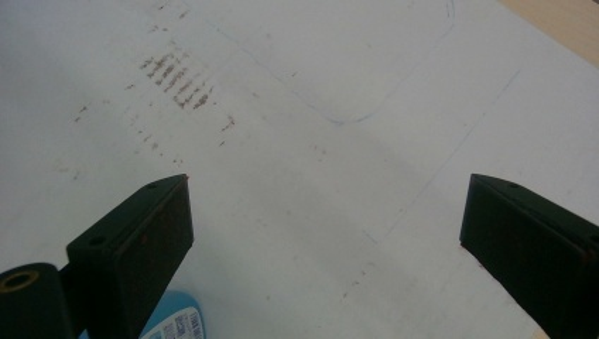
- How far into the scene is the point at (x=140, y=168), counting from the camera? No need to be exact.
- 245 mm.
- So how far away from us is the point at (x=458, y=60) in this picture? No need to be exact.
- 255 mm.
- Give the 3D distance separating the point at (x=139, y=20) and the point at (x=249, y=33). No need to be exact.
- 101 mm.
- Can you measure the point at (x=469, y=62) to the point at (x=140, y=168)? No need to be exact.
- 283 mm.
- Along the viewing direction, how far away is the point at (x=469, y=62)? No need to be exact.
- 254 mm.
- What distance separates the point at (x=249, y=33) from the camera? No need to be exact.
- 264 mm.
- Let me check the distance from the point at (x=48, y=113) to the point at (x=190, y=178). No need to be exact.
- 138 mm.
